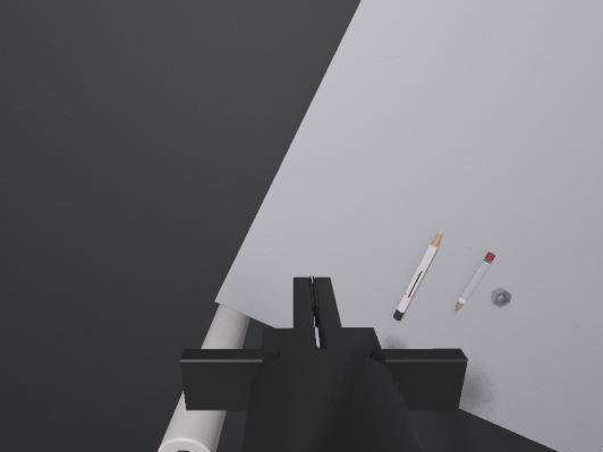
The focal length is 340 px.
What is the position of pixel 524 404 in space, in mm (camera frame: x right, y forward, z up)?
(332, 521, -267)

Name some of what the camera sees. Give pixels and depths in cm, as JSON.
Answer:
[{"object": "nut", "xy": [499, 293], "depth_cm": 44.5}, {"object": "pencil", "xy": [417, 278], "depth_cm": 43.8}]

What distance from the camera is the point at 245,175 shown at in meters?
1.28

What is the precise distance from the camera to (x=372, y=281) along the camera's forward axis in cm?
45.2

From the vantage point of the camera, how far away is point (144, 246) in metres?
1.39

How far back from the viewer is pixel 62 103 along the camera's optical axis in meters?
1.19

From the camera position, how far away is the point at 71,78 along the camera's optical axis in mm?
1166

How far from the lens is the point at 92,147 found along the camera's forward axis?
124.8 cm

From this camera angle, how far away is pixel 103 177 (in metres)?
1.29

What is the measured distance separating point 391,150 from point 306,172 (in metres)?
0.10

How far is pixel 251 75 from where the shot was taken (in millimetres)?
1162

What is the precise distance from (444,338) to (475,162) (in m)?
0.24

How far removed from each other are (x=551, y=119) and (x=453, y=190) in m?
0.12

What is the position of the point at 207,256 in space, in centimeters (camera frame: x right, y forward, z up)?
(-39.2, 140.0, -12.6)

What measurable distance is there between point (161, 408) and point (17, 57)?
5.332ft
